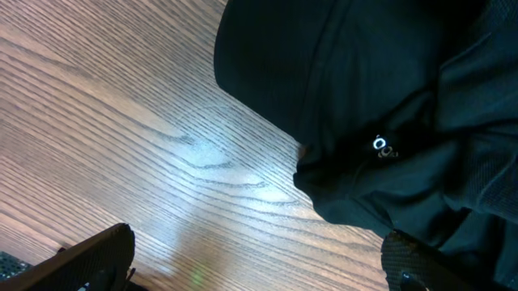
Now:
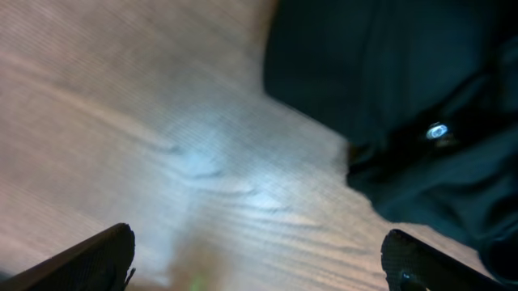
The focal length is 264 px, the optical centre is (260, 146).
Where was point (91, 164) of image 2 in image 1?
[100, 150]
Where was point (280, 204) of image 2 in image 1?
[288, 196]
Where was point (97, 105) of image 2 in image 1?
[107, 90]
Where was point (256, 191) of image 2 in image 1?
[265, 183]
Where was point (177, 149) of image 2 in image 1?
[187, 138]
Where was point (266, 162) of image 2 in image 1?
[276, 154]
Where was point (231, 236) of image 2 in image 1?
[238, 227]
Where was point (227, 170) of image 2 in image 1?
[236, 161]
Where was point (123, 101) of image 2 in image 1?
[134, 87]
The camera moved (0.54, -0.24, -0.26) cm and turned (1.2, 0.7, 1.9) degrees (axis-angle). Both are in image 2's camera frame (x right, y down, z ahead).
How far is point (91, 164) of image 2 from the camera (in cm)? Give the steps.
In image 1: (100, 150)
Lens distortion: small
Without the rotation = (100, 150) rotated by (-1.2, -0.7, -1.9) degrees = (96, 161)
Disparity in x = 96 - 91 = 5 px, too small to triangulate
Depth ≈ 21.7 cm
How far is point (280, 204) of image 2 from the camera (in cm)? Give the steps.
In image 1: (288, 196)
Lens distortion: small
Without the rotation = (288, 196) rotated by (-1.2, -0.7, -1.9) degrees = (287, 201)
Disparity in x = 287 - 280 = 7 px, too small to triangulate
Depth ≈ 21.2 cm
